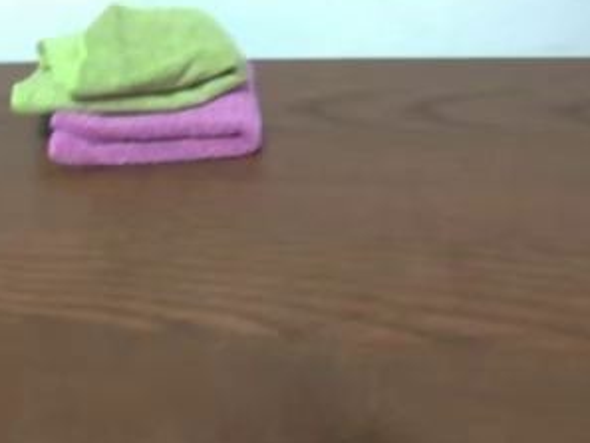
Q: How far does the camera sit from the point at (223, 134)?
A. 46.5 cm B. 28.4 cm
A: A. 46.5 cm
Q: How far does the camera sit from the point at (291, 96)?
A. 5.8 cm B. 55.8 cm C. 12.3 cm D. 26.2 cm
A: B. 55.8 cm
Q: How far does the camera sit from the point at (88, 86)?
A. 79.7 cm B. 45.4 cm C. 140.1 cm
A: B. 45.4 cm
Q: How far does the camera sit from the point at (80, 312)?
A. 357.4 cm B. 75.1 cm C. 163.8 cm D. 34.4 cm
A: D. 34.4 cm
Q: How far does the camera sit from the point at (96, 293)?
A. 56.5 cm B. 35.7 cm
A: B. 35.7 cm
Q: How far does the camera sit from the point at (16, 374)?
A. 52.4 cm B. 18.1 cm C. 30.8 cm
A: C. 30.8 cm
